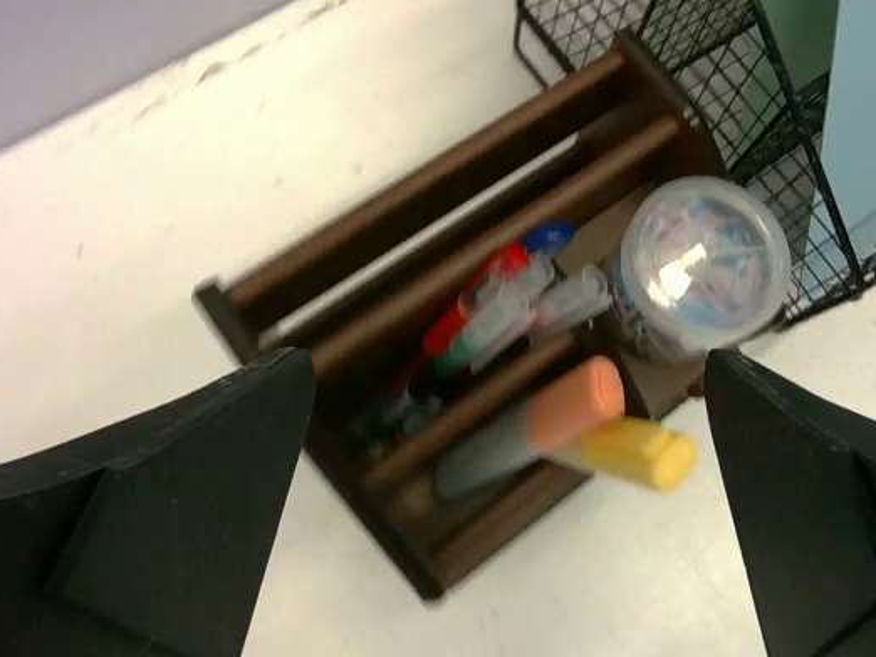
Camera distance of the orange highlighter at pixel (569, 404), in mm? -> 238 mm.
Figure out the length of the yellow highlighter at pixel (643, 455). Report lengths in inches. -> Somewhere around 1.7 in.
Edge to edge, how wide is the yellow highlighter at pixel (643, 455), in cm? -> Somewhere near 2.2 cm.
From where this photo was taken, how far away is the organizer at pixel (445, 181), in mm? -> It's about 235 mm away.
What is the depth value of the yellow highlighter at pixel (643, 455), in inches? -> The depth is 8.8 in.
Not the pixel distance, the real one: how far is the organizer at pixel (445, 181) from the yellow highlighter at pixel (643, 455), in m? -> Somewhere around 0.118 m.
